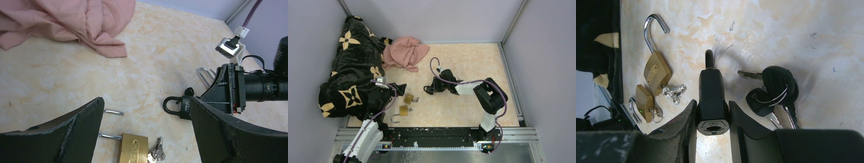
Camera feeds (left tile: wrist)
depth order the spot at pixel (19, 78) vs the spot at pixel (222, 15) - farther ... The spot at pixel (222, 15).
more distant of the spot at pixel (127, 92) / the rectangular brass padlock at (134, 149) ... The spot at pixel (127, 92).
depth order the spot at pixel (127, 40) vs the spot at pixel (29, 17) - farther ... The spot at pixel (127, 40).
